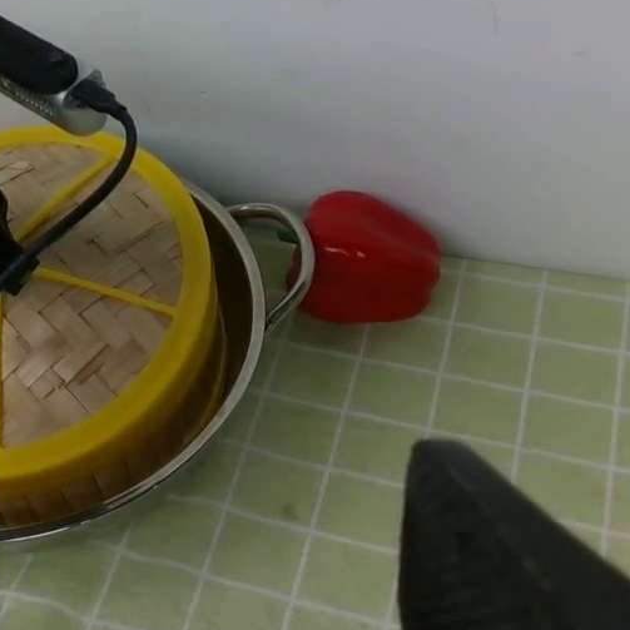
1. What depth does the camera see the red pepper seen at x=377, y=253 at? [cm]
Maybe 66.3 centimetres.
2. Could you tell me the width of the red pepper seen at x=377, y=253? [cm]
7.7 centimetres or so.
